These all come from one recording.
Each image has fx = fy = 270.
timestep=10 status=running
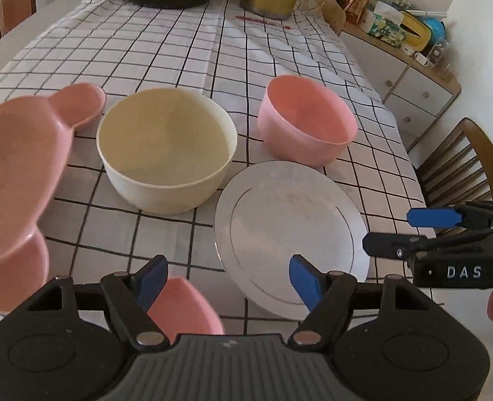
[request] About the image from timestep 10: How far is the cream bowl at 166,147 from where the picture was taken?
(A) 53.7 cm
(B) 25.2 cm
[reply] B
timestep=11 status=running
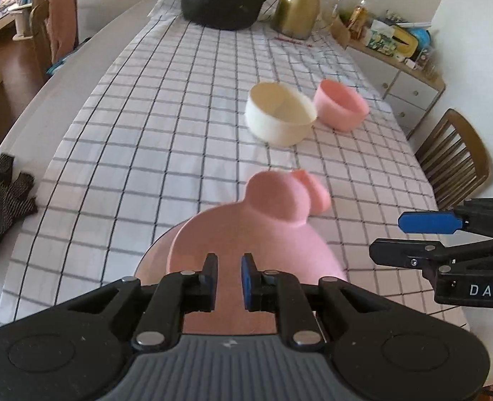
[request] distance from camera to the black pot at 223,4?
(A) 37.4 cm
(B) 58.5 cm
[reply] B
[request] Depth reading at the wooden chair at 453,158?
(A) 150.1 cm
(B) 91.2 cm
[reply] B
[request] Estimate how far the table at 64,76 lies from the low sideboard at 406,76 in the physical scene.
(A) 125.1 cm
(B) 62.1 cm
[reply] A
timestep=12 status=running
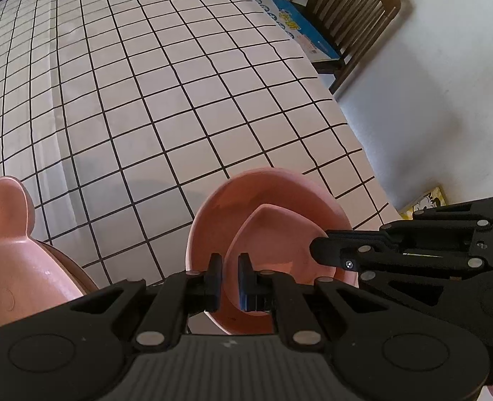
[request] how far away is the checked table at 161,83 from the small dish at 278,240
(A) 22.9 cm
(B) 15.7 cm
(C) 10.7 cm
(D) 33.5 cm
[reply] A
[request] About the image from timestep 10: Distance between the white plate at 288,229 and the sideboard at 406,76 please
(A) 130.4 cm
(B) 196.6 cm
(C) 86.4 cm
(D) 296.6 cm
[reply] C
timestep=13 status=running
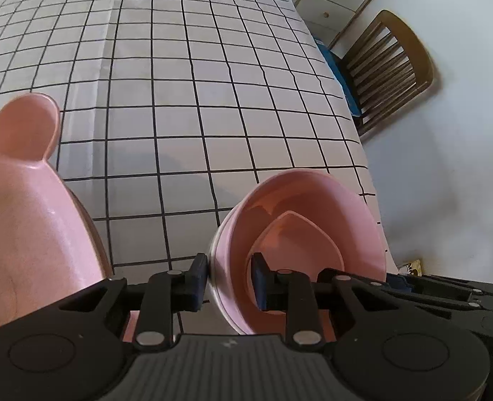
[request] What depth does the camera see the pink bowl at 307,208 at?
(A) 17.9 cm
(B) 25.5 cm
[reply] A
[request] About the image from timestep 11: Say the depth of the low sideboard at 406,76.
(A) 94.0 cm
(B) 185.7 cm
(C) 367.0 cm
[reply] A
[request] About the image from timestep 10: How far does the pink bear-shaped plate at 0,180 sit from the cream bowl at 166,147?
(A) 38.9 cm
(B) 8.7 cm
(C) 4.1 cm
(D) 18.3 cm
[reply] D
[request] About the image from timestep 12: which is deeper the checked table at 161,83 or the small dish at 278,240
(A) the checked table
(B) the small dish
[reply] A
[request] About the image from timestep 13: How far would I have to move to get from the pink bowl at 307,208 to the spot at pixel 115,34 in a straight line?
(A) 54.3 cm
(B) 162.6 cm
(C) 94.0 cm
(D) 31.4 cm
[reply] D
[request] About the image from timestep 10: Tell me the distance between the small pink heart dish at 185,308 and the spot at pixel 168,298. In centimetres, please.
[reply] 1.4 cm.
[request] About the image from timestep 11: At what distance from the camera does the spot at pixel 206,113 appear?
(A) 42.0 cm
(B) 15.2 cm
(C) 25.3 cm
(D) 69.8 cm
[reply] A
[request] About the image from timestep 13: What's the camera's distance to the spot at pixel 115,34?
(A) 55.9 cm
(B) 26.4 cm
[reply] B
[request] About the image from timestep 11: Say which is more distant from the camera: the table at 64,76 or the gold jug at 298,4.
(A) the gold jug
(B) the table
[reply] A
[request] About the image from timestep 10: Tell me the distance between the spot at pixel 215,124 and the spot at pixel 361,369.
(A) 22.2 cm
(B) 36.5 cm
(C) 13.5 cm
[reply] A
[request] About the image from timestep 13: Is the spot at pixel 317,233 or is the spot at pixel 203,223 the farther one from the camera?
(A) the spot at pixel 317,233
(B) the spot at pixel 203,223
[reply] B
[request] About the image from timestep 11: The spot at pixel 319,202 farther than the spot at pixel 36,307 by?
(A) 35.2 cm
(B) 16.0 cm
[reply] B
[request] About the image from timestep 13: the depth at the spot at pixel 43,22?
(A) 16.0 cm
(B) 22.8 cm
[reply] B
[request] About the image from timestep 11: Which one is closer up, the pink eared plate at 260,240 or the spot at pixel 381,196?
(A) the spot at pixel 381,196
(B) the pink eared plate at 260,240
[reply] B
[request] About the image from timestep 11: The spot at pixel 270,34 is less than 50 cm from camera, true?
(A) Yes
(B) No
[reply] B
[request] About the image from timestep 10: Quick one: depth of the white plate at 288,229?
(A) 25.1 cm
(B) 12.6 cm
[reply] A
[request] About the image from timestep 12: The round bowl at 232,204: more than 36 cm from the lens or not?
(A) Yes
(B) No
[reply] B
